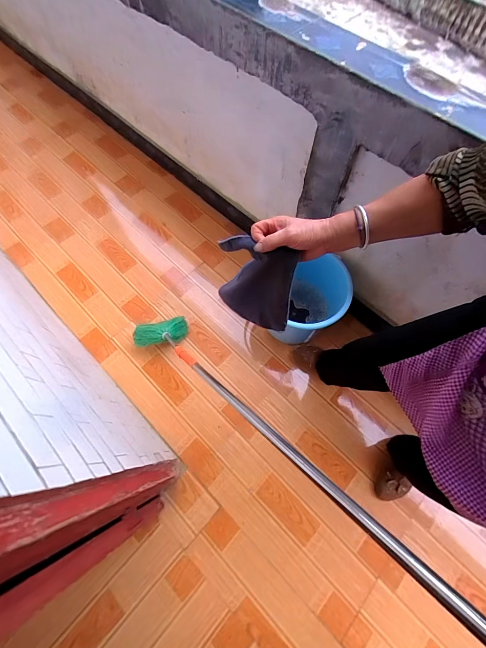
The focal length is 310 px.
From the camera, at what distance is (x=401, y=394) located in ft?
2.288

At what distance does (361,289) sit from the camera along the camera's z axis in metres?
1.134

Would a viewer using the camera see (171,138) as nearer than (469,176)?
No

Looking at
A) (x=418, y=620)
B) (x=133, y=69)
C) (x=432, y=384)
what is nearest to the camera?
(x=432, y=384)

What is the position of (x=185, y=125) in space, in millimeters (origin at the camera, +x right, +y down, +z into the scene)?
(-244, -851, 1237)

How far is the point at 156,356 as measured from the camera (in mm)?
1262

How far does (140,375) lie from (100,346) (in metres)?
0.216

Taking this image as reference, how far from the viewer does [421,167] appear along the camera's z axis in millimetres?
626

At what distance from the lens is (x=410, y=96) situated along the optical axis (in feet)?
1.834

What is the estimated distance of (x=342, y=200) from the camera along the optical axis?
2.886 feet

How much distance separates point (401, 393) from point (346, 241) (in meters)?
0.417

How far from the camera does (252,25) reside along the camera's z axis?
26.23 inches

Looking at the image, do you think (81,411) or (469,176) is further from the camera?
(81,411)

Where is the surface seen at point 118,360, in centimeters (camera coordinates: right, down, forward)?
(-49.1, 13.2, 125.0)

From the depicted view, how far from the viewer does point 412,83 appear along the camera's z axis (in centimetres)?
57.0

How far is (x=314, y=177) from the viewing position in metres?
0.865

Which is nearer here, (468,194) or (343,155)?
(468,194)

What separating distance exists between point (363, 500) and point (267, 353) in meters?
0.587

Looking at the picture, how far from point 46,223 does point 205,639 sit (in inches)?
69.45

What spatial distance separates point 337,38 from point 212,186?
0.874 metres

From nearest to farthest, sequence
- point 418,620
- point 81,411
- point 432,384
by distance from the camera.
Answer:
1. point 432,384
2. point 81,411
3. point 418,620

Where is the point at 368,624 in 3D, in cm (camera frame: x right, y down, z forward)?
(36.5, 85.2, 95.3)

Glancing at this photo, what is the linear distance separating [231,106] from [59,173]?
4.090 ft
